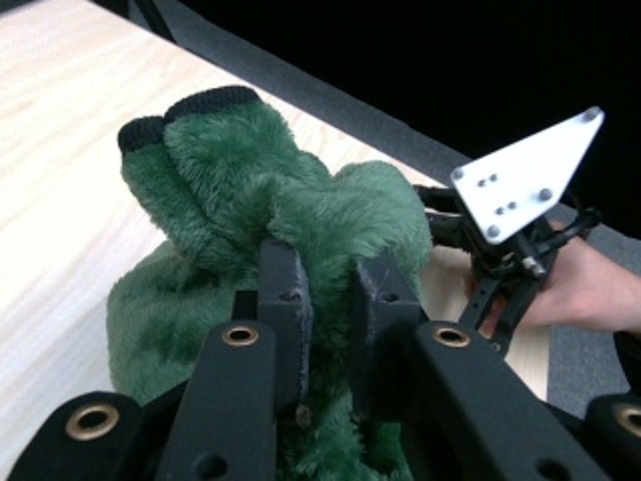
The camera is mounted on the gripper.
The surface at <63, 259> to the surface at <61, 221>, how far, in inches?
Estimated: 1.3 inches.
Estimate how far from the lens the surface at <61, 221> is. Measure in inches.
Approximately 11.7 inches.
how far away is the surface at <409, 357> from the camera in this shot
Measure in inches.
3.0 inches or so.
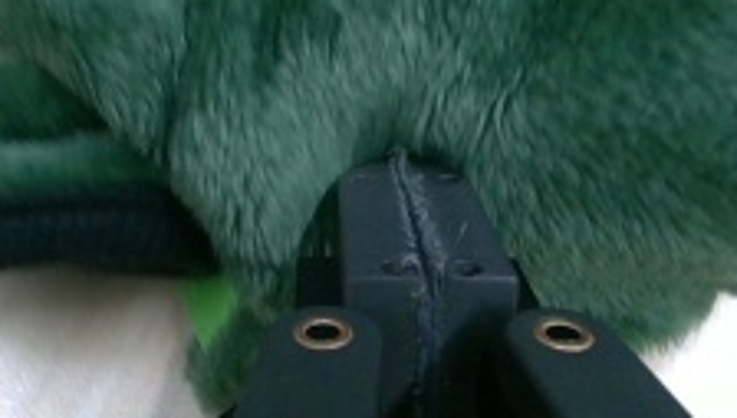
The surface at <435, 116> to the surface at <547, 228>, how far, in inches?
Estimated: 0.8 inches.
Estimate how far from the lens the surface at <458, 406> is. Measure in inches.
Approximately 3.1 inches.
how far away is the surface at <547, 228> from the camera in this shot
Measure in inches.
3.7 inches or so.
